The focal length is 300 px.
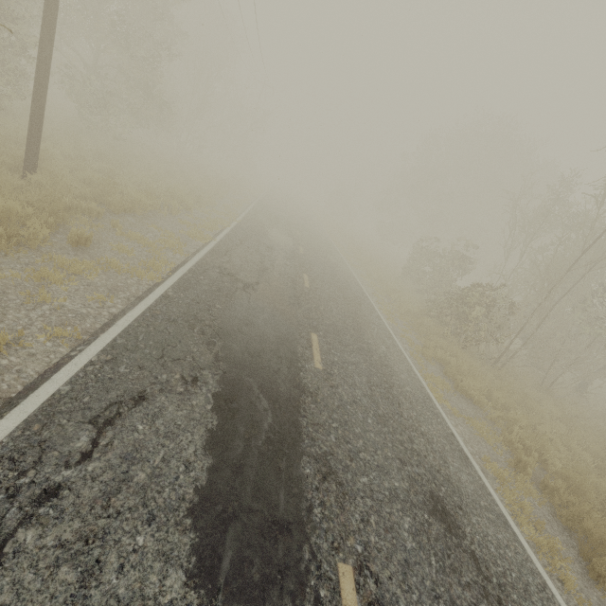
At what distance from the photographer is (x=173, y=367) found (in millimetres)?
4551

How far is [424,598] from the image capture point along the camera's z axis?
3260 millimetres

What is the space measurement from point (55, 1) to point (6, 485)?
10.1 metres

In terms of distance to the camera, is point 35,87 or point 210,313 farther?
point 35,87

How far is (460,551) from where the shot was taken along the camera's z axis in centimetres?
405

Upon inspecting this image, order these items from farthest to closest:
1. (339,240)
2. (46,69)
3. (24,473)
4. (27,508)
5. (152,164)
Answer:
1. (339,240)
2. (152,164)
3. (46,69)
4. (24,473)
5. (27,508)

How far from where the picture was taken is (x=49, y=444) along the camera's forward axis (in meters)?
2.96

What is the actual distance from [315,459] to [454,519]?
7.75ft

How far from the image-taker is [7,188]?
265 inches

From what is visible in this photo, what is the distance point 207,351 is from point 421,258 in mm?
20477

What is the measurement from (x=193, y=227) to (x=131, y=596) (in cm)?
1106

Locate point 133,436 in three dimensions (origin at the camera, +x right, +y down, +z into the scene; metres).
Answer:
(-1.89, 1.48, 3.37)

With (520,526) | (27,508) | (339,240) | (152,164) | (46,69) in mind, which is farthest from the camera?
(339,240)

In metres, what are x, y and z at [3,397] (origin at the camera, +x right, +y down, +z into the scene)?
(-3.23, 1.01, 3.26)

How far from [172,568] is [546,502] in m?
7.85

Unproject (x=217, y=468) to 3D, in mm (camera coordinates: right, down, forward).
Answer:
(-978, 1885, 3457)

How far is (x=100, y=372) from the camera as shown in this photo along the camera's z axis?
3.94m

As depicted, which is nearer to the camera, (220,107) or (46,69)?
(46,69)

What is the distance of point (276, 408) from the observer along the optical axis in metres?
4.73

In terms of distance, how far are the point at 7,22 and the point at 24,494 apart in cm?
1660

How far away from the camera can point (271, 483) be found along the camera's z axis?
141 inches

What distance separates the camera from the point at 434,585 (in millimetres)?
3441

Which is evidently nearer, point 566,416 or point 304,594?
point 304,594
